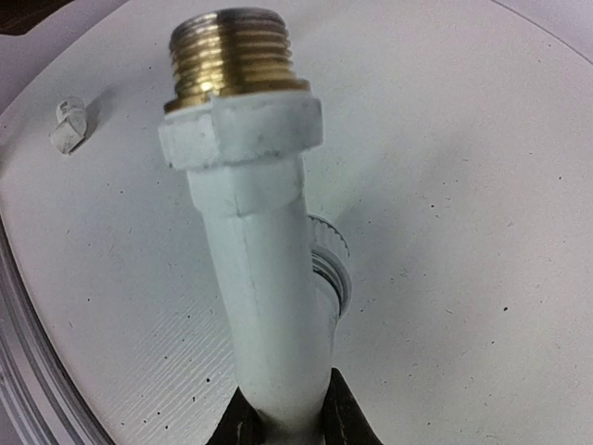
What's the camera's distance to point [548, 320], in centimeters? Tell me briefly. Looking through the camera, point [548, 320] is about 18.5 centimeters away.
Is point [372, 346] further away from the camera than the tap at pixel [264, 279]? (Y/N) Y
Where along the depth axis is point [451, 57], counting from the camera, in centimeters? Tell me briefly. Point [451, 57] sits 29.3 centimeters from the camera.
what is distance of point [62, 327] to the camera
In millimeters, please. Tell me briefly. Point [62, 327] sits 230 millimeters from the camera.
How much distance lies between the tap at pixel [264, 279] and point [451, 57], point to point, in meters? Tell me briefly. Straight-line distance, the tap at pixel [264, 279] to point [451, 57]: 0.362 meters.
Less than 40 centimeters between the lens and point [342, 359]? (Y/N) Y
